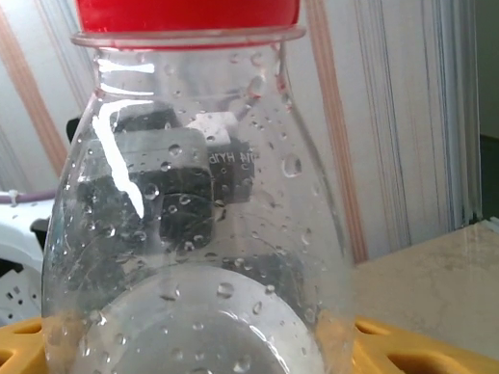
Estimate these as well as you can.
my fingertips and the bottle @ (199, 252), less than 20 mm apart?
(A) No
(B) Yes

A

